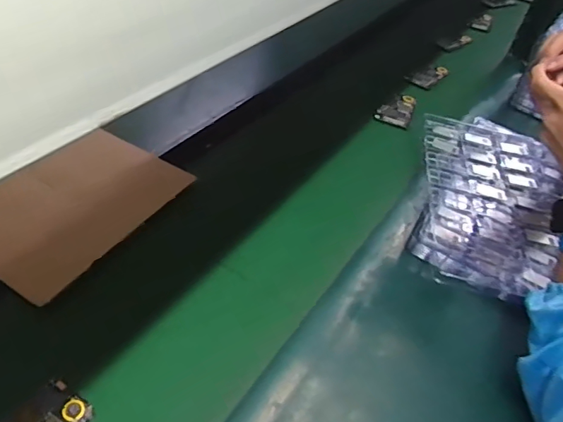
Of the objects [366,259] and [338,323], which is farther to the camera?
[366,259]

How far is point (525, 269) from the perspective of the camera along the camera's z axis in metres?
0.679

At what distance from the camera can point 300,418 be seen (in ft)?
1.641

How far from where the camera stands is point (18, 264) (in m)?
0.595

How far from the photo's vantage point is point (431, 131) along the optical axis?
871 millimetres

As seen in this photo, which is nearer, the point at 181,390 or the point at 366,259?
the point at 181,390

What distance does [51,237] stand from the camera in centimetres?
62.6

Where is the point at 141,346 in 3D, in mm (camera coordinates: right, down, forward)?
(-157, 153, 532)

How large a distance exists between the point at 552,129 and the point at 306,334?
0.359 meters

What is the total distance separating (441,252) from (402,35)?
55.4 cm

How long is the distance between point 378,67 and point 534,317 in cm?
63.9

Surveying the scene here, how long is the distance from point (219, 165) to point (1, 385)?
61.2cm

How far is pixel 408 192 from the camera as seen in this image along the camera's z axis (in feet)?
2.535

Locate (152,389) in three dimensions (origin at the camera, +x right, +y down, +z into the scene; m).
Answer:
(-0.137, 0.189, 0.503)

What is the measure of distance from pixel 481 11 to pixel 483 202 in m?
1.040

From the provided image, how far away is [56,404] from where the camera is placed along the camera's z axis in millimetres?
466

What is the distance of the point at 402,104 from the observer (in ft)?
3.260

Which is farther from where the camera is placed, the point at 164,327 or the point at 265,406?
the point at 164,327

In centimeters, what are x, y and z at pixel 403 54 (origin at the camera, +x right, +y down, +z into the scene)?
(25.5, -33.0, 104.2)

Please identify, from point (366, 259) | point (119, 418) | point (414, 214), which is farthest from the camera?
point (414, 214)

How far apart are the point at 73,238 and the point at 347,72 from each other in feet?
2.169

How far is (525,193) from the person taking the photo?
793 millimetres

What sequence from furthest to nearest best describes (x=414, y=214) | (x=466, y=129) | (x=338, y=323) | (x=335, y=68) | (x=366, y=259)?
(x=335, y=68), (x=466, y=129), (x=414, y=214), (x=366, y=259), (x=338, y=323)
